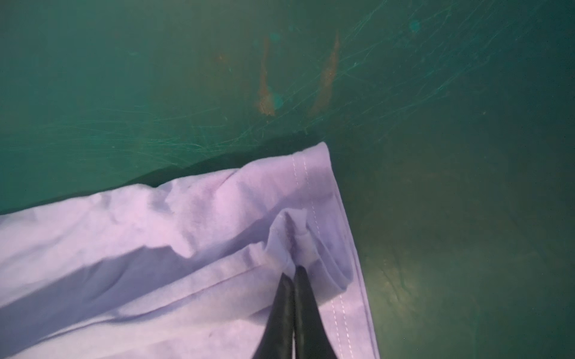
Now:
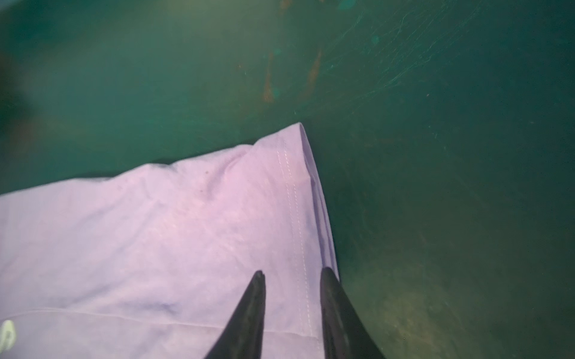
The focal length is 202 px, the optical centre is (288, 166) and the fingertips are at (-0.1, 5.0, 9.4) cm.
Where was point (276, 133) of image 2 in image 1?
[291, 155]
